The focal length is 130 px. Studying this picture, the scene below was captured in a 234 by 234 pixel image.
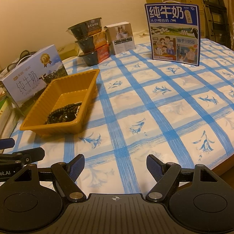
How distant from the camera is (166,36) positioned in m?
0.481

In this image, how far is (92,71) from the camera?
1.527ft

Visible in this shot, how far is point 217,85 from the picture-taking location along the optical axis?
366 mm

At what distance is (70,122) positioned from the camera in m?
0.286

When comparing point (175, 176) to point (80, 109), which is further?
point (80, 109)

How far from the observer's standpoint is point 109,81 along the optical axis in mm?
514

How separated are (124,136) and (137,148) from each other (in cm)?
4.9

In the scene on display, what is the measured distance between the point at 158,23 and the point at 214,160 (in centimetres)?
54.3

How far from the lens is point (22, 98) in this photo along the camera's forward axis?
0.422 meters

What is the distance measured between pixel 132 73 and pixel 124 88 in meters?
0.108

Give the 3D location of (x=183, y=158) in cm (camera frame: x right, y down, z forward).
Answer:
(12.9, 7.8, 23.0)

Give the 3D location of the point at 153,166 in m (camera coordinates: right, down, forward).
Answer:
(0.032, 0.043, 0.109)

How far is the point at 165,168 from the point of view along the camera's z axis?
91mm

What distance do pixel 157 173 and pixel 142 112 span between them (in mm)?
257

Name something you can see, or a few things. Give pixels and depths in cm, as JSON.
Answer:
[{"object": "blue-checked tablecloth", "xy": [152, 111], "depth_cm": 34.1}]

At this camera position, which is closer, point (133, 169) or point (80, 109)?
point (133, 169)

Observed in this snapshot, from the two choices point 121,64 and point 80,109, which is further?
point 121,64

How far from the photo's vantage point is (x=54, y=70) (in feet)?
1.692
